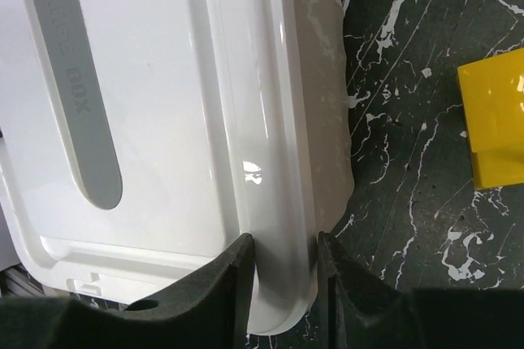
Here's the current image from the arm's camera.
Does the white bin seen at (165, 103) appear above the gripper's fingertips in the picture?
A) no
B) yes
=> B
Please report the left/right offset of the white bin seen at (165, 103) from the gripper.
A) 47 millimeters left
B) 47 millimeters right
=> A
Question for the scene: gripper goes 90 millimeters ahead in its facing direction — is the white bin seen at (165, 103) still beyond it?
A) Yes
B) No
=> B
